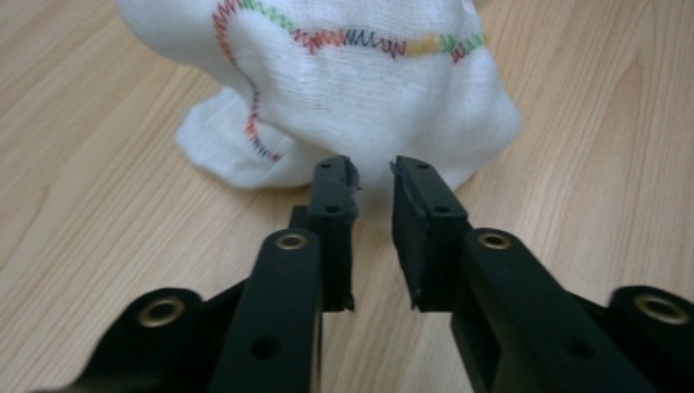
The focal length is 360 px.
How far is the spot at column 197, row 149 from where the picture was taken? 0.171 m
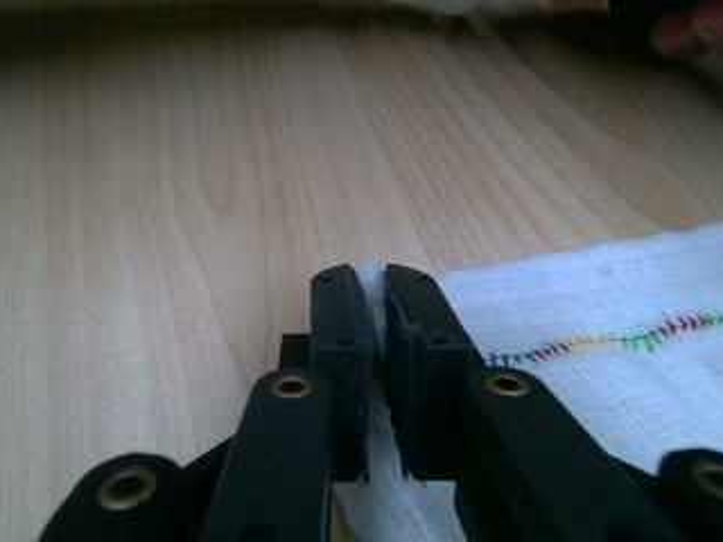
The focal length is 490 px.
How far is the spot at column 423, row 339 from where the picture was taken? 0.074 m
